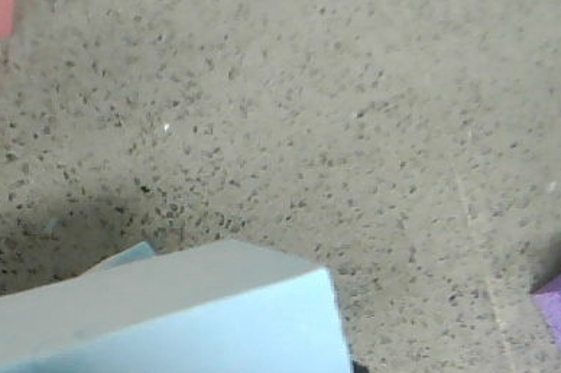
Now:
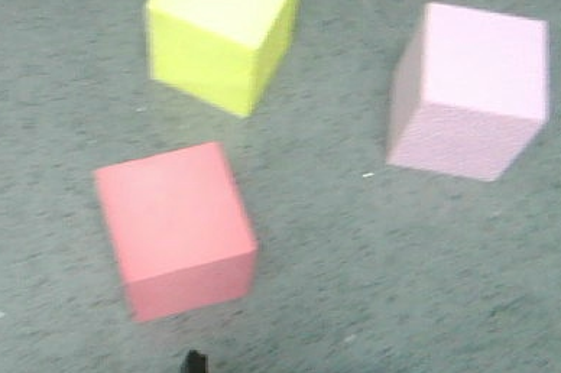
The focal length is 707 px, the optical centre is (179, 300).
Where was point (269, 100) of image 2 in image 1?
out of view
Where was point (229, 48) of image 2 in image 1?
out of view
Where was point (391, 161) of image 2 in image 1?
out of view
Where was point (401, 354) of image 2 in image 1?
[233, 158]
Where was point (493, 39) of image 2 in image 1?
out of view
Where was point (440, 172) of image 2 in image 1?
out of view
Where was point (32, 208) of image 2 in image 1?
out of view
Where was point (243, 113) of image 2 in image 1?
out of view
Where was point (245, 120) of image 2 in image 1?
out of view
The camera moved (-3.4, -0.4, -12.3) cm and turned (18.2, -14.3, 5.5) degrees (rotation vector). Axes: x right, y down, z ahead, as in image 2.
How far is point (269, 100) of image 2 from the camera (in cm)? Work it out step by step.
Match in image 1: out of view, so can't triangulate
Depth ~ 41.5 cm
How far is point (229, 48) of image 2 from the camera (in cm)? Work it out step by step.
Match in image 1: out of view, so can't triangulate
Depth ~ 36.3 cm
